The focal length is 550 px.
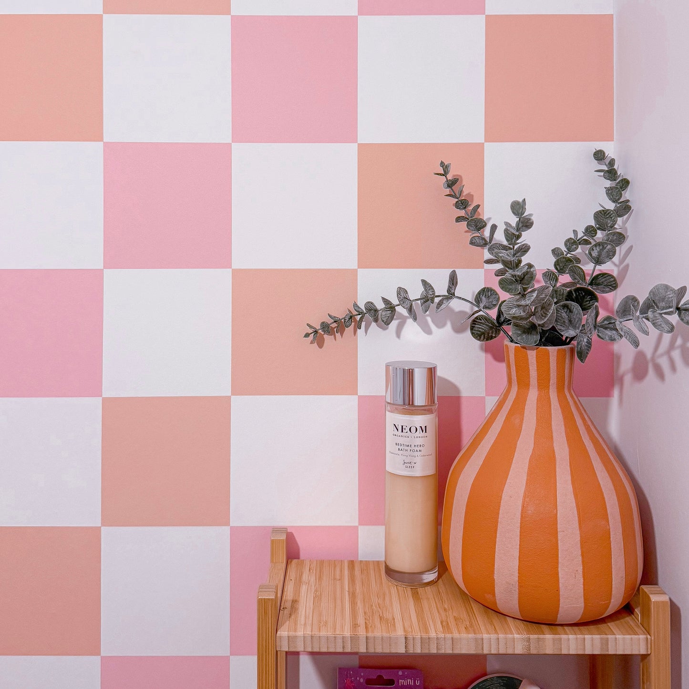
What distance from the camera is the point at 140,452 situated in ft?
2.61

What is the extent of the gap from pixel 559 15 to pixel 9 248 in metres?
0.85

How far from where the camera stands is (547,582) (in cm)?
58

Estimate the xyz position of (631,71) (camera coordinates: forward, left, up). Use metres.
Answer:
(0.73, -0.38, 0.36)

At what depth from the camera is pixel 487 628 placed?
2.03 feet

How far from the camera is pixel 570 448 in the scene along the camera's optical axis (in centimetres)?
61

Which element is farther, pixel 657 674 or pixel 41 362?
pixel 41 362

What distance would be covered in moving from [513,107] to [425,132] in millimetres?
130

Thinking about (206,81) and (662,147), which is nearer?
(662,147)

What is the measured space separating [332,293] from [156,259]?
0.26 m

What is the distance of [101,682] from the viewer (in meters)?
0.80

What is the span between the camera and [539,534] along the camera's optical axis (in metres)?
0.58

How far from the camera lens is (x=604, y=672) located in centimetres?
76

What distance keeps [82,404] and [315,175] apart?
47cm

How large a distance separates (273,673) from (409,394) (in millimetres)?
352

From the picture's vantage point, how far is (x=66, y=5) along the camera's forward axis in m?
0.78

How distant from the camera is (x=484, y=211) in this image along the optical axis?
31.0 inches

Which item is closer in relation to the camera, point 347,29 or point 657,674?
point 657,674

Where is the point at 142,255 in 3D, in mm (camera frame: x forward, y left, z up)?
(789, 291, 128)

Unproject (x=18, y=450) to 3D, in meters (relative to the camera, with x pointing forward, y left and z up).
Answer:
(0.80, 0.47, -0.15)

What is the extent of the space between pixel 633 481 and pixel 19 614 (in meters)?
0.89
